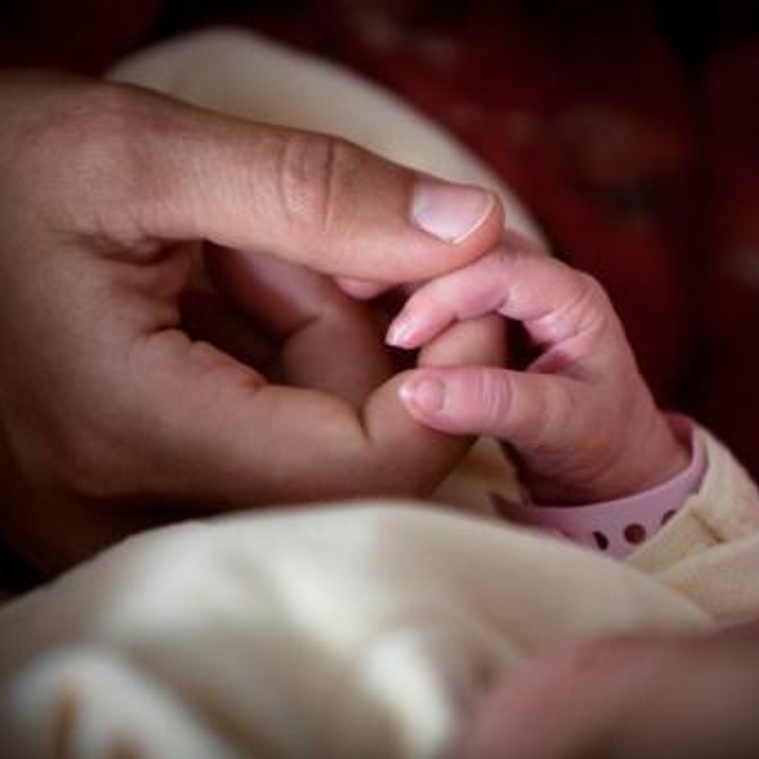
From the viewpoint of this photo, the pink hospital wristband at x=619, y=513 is 30.2 centimeters away.
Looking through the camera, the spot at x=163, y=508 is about 29.7 centimeters away.
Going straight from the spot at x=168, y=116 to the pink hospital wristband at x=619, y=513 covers 9.2 centimeters.
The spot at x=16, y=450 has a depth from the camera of 30.2 centimeters.
